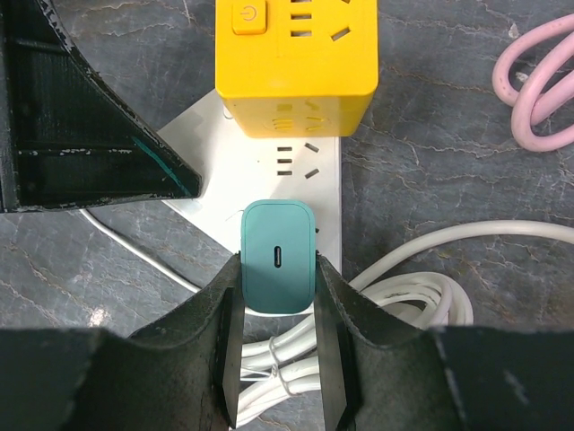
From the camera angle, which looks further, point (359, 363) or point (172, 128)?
point (172, 128)

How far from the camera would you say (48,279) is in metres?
0.278

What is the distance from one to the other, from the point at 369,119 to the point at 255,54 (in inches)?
3.93

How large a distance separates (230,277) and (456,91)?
16.2 centimetres

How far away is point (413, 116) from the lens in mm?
199

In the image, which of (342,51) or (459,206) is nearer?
(342,51)

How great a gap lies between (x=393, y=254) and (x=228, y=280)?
0.363ft

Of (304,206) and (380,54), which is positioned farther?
(380,54)

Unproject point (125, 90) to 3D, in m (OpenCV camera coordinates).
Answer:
(-0.121, -0.095, 0.262)

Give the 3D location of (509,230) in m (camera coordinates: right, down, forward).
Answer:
(0.112, 0.007, 0.174)

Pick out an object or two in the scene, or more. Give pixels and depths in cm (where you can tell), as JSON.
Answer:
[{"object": "glossy yellow cube socket", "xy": [296, 54], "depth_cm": 12.6}, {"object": "veined grey stone table", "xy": [430, 153], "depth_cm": 19.5}, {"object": "white plastic power strip", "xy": [300, 162], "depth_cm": 18.4}, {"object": "coiled white cable", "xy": [421, 305]}, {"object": "plug", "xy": [278, 241], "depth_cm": 13.0}]

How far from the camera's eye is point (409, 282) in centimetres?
16.9

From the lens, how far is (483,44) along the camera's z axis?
18.9 cm

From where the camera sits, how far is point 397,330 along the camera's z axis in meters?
0.074

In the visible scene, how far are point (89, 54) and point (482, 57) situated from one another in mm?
279

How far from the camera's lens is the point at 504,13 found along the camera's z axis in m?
0.187

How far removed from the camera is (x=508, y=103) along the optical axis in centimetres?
16.9

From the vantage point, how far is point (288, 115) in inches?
5.80
